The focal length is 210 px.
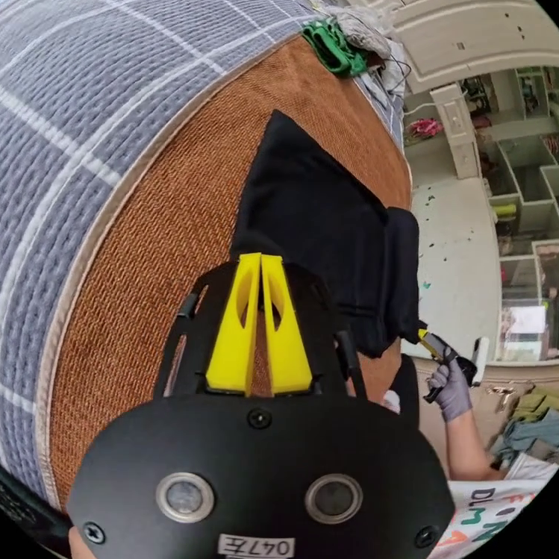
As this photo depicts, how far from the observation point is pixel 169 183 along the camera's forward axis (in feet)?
0.580

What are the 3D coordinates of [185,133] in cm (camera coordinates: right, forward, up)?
(-10.2, 18.1, 15.9)

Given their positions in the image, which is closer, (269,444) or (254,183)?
(269,444)

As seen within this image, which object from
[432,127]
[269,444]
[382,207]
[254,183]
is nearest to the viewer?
[269,444]

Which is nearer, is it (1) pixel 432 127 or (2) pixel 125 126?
(2) pixel 125 126

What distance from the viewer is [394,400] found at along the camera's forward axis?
502 mm

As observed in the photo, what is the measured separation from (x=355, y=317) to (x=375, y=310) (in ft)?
0.252

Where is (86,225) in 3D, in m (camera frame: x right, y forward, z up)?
(-0.164, 0.128, 0.042)

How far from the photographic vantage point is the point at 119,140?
13.5cm

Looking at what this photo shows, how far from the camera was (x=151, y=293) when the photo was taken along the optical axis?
0.172 m

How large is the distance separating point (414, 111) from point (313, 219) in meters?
1.609

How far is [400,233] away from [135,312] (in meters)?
0.547

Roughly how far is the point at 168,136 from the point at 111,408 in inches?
11.04

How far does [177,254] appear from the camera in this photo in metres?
0.188

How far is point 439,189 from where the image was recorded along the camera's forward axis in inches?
63.70

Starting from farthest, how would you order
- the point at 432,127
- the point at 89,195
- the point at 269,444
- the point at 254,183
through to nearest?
the point at 432,127 > the point at 254,183 > the point at 89,195 > the point at 269,444

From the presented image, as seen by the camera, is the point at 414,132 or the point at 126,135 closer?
the point at 126,135

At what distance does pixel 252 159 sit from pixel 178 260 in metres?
0.164

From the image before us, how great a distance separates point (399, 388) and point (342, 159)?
2.170ft

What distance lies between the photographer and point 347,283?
37.5cm

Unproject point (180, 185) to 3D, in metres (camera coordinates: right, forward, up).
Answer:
(-0.100, 0.186, 0.095)

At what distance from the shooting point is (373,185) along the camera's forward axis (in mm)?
509

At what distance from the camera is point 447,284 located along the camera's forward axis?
142.0cm
